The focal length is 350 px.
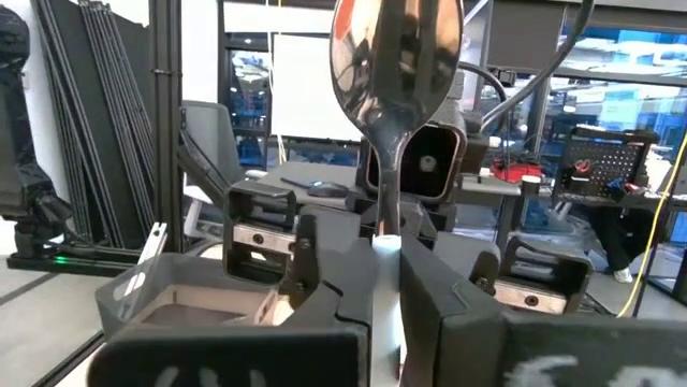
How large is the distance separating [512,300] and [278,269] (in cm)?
12.4

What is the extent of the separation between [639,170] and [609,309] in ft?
3.174

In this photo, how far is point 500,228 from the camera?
8.649ft

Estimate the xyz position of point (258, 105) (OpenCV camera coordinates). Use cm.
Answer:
(-86.9, -83.5, 328.9)

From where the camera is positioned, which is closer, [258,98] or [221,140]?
[221,140]

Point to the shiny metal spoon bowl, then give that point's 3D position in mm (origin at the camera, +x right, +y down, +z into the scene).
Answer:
(397, 54), at (14, -40, 99)

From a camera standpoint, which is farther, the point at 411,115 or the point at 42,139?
the point at 42,139

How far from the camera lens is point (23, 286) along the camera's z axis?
54.2 cm

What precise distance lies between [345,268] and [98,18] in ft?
9.493

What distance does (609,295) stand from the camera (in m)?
2.536

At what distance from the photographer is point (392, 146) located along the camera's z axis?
10.4 centimetres

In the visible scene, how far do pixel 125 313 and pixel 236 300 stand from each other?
15.0 centimetres

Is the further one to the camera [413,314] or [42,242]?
[42,242]

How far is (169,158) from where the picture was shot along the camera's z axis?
545 millimetres

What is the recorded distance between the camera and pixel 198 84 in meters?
2.986

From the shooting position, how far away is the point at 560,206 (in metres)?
3.200

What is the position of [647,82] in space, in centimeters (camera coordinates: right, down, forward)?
(287.1, -107.9, 332.2)

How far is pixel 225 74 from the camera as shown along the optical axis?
10.530 feet
